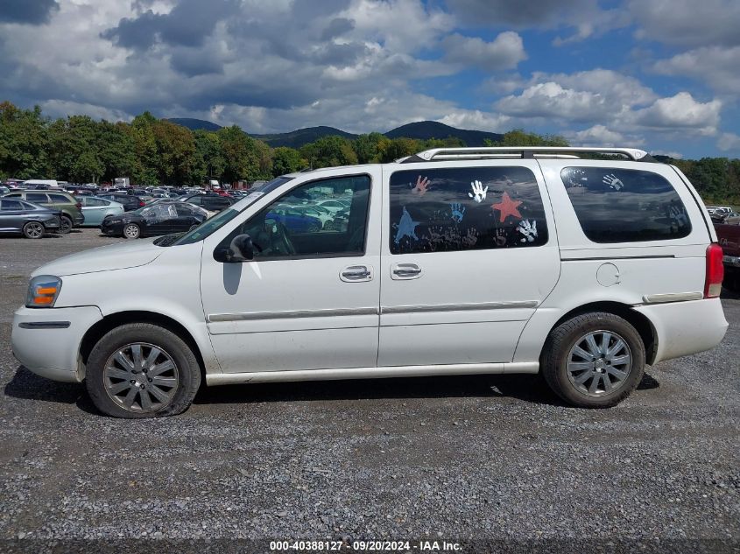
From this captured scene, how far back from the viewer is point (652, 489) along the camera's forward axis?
11.3 ft

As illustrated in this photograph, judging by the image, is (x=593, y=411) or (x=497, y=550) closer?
(x=497, y=550)

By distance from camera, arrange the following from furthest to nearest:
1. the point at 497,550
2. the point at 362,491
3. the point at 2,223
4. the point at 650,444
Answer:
the point at 2,223 > the point at 650,444 > the point at 362,491 > the point at 497,550

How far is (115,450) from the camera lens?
3924mm

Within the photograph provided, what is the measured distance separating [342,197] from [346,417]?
1658mm

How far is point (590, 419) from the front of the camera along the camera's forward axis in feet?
14.7

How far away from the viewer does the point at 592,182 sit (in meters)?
4.68

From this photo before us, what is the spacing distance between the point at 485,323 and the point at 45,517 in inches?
119

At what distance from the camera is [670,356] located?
4785mm

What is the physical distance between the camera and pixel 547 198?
459cm

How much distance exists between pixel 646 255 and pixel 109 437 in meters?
4.10

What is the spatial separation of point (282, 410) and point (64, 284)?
1.82m

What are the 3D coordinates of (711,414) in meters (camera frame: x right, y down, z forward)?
(2.60, 1.05, 4.61)

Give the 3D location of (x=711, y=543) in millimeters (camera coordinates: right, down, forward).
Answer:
(1658, 1296, 2936)

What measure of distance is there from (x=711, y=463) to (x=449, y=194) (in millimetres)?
2466

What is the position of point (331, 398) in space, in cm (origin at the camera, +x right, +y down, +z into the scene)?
(-31, 99, 490)

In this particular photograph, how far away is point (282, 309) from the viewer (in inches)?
170

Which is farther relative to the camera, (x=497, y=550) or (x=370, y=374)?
(x=370, y=374)

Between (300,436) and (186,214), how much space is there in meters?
19.2

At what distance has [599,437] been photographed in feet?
13.7

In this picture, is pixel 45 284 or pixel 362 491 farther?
pixel 45 284

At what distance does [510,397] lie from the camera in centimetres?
494

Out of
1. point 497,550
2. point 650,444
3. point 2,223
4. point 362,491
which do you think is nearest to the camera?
point 497,550
